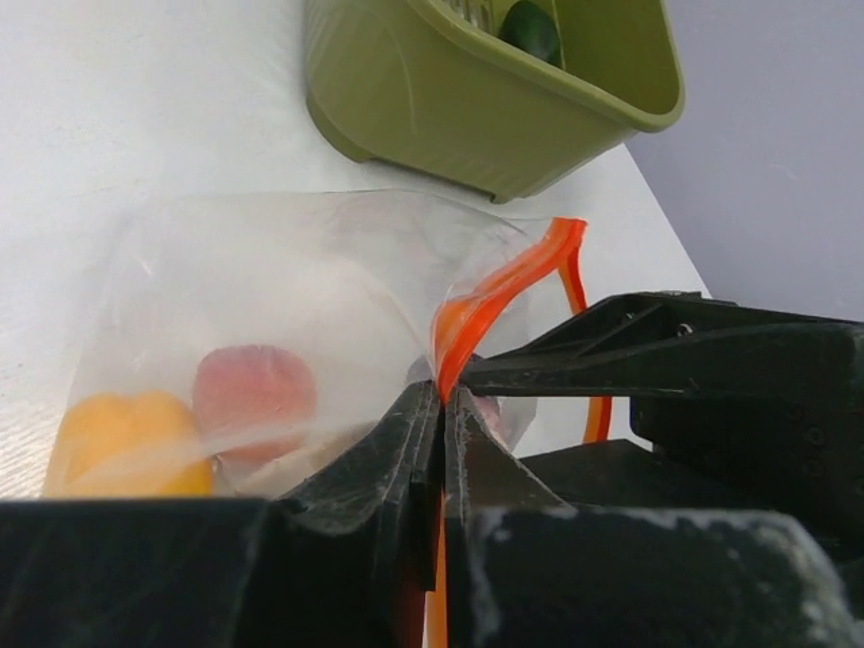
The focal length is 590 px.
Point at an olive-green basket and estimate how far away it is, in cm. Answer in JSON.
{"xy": [432, 100], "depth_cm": 39.4}
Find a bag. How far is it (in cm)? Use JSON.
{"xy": [293, 303], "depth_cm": 36.9}
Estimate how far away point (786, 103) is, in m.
0.631
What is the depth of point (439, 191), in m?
0.511
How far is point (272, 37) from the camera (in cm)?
46.0
